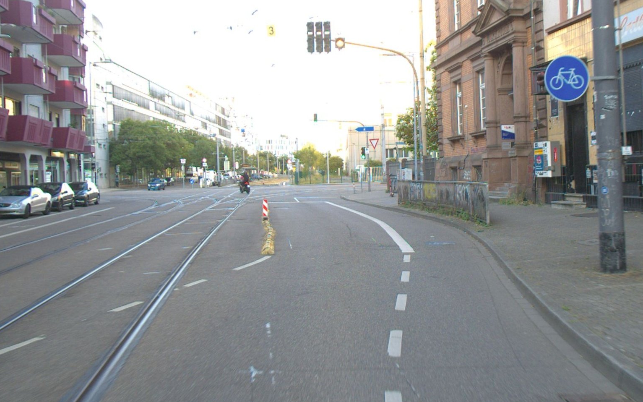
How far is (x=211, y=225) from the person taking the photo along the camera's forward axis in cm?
2222

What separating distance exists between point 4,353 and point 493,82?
21.2m

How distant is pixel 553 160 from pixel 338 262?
34.1 ft

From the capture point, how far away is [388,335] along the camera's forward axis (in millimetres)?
6691

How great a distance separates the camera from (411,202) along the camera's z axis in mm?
27073

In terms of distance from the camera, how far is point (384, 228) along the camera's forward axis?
18883 mm

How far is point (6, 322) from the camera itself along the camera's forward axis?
313 inches

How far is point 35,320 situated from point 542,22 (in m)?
17.6

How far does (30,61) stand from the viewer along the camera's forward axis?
3921cm

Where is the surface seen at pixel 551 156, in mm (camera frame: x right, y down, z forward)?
(6829, -1259, 19744)

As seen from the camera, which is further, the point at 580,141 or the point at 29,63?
the point at 29,63

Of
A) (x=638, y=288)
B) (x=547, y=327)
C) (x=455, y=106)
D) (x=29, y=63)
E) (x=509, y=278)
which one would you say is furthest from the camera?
(x=29, y=63)

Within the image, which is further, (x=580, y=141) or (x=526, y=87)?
(x=526, y=87)

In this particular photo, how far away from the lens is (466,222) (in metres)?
18.8

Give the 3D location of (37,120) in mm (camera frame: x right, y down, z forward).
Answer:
(-14962, -4040, 36460)

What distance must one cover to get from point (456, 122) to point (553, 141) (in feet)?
34.3

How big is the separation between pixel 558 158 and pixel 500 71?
5.70 m

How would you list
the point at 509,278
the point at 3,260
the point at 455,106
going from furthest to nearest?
the point at 455,106 → the point at 3,260 → the point at 509,278

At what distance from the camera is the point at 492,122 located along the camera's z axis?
24544 millimetres

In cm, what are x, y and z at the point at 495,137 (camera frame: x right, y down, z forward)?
(642, -225, 2464)

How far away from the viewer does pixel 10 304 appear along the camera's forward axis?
901 cm

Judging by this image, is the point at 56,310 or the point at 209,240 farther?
the point at 209,240

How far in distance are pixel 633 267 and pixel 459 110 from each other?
21.3 meters
